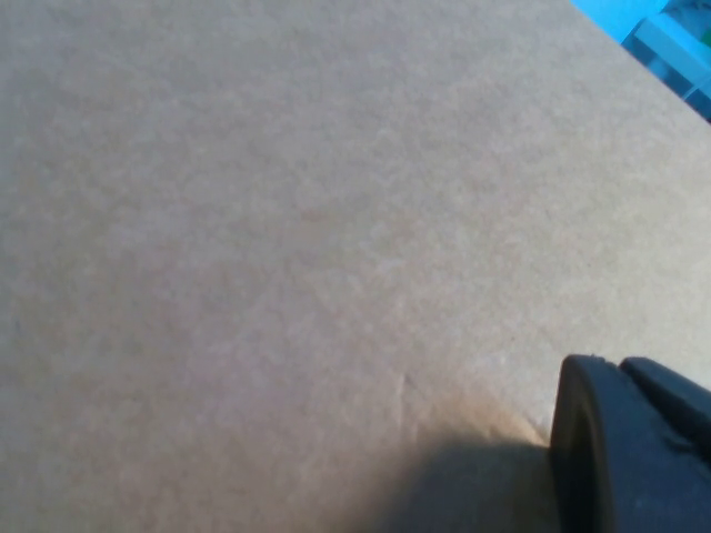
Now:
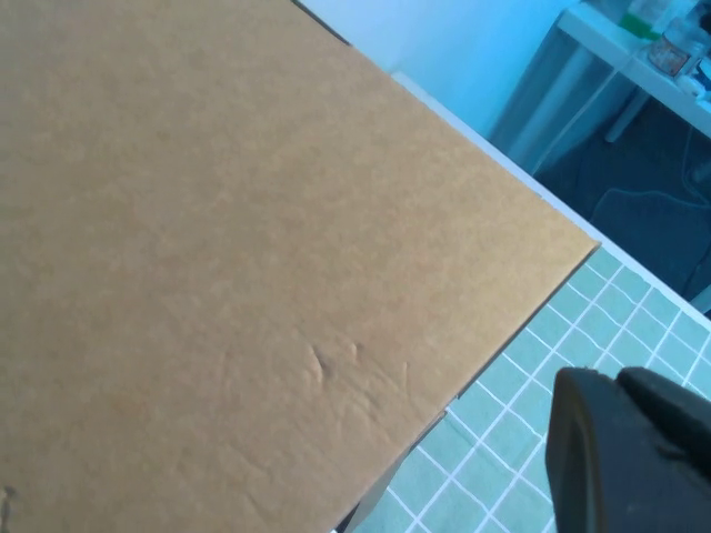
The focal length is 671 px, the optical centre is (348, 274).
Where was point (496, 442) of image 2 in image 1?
hidden
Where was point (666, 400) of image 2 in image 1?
on the gripper
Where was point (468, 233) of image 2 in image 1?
out of view
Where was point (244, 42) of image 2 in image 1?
out of view
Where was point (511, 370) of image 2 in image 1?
hidden
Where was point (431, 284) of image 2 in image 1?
out of view
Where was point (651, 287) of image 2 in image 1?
out of view
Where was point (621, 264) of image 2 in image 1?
out of view
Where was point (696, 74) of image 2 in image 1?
out of view
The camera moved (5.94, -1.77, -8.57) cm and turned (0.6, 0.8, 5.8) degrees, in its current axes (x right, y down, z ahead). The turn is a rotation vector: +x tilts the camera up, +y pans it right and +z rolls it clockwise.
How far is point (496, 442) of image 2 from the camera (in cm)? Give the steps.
Same point in image 1: hidden, so can't triangulate
Estimated depth ≈ 54.1 cm
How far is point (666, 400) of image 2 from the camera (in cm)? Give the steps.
Same point in image 1: it moves with the camera, so can't triangulate
Estimated depth ≈ 9.6 cm
